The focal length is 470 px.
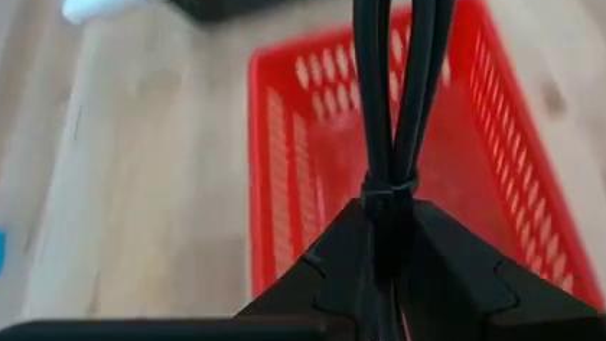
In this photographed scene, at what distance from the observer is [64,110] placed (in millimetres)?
352

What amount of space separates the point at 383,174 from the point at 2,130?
363 mm

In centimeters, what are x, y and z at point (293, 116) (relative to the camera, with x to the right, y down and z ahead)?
(-0.4, -2.9, 25.0)

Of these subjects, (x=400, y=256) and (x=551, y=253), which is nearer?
(x=400, y=256)

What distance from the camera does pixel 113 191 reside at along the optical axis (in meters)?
0.30

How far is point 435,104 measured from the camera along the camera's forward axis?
0.25m

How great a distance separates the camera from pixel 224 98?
0.30 metres

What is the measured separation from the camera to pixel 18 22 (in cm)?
42.6

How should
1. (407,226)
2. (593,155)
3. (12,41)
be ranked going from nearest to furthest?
(407,226)
(593,155)
(12,41)

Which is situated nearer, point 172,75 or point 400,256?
point 400,256

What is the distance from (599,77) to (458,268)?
0.677 ft

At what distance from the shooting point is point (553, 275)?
16.1cm

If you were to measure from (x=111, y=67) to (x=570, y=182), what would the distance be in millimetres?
314

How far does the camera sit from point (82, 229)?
0.30 metres

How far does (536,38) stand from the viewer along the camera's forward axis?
24.4 centimetres

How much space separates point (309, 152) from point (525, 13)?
0.484 feet

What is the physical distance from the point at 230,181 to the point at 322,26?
11.6 cm

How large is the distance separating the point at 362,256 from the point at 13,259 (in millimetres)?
297

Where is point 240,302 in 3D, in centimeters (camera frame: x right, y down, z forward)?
(-3.0, 6.5, 24.0)

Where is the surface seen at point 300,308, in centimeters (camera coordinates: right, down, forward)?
(0.0, 1.8, 6.2)

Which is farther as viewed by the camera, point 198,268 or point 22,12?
point 22,12

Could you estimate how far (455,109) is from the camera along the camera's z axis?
24.1 cm

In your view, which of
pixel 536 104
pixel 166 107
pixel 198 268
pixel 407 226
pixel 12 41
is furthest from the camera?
pixel 12 41
